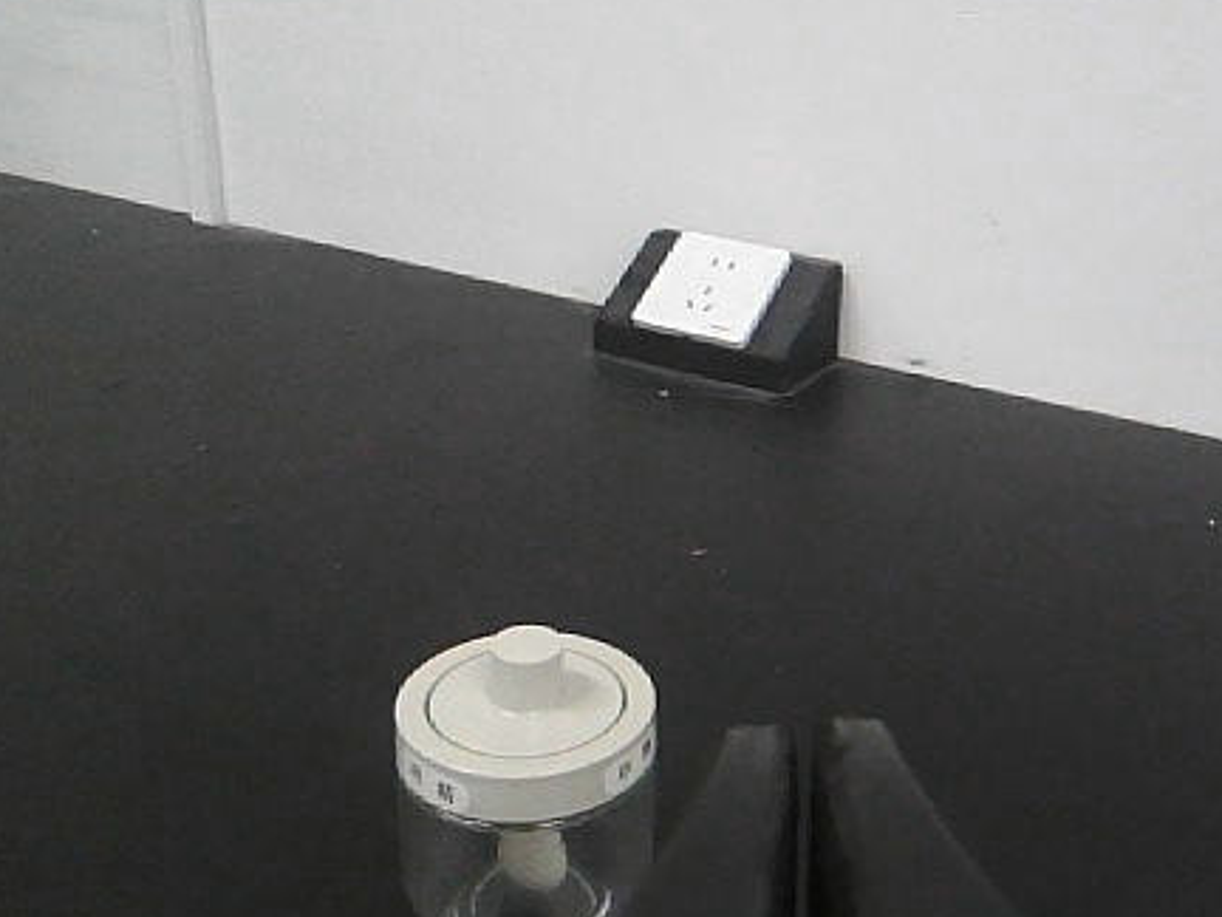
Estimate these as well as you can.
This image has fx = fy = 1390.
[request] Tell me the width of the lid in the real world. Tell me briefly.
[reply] The physical width of the lid comes out to 76mm.
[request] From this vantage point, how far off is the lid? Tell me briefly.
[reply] In this image, the depth of the lid is roughly 426mm.
